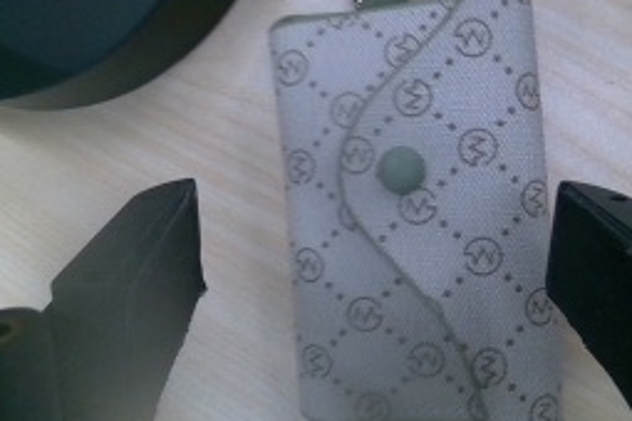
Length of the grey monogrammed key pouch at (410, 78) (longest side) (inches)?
3.9 in
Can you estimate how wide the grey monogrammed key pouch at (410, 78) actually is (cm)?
6.1 cm
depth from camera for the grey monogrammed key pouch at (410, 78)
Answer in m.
0.119 m
